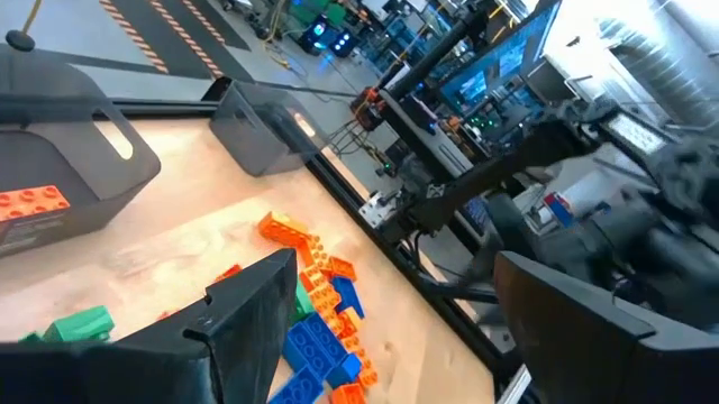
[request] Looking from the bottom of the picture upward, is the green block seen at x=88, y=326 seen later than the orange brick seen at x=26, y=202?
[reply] no
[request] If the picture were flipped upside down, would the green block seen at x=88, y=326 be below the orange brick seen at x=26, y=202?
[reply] no
